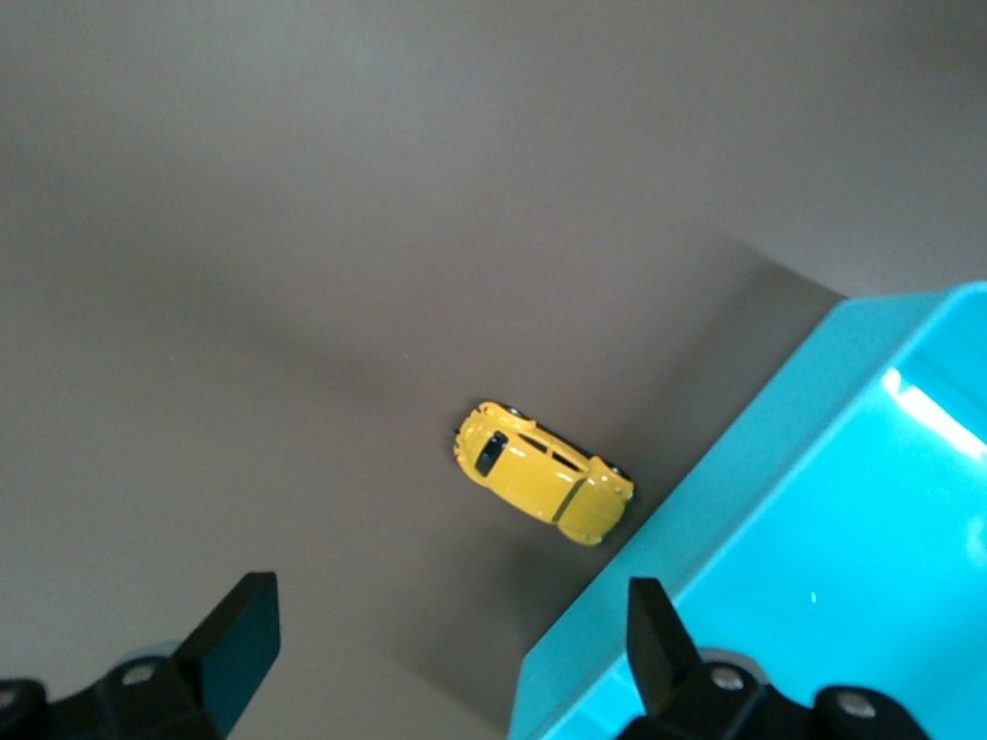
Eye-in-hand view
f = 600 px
Can you tell me whether the yellow beetle car is within 25 centimetres of the gripper's fingertips in a straight line?
A: No B: Yes
B: Yes
In terms of the image's left and right, which way does the yellow beetle car go to reach the turquoise bin located at (818, 551)?
A: left B: right
B: right
